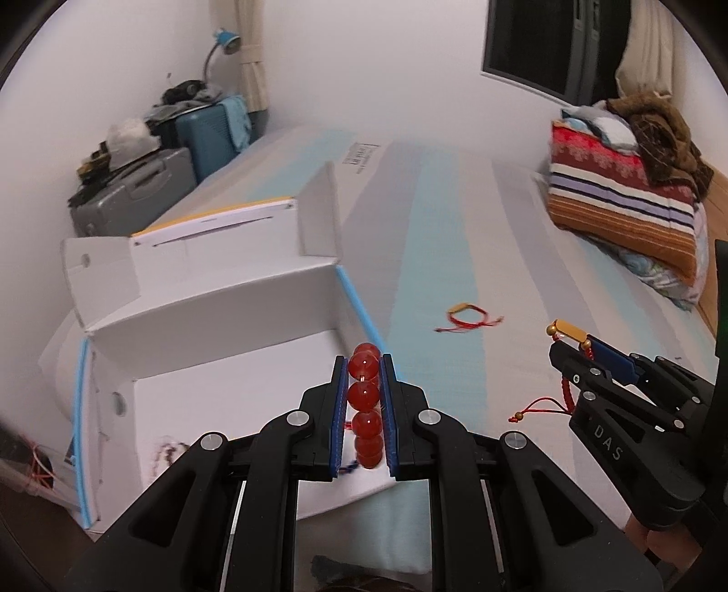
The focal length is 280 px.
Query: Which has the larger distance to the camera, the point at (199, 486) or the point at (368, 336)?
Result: the point at (368, 336)
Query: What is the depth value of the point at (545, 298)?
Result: about 48.7 cm
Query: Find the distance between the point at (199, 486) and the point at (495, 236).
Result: about 74.5 cm
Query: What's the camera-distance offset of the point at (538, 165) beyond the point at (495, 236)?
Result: about 36.0 cm
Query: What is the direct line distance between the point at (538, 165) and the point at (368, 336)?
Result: about 129.4 cm
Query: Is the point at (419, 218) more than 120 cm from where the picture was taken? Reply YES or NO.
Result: NO
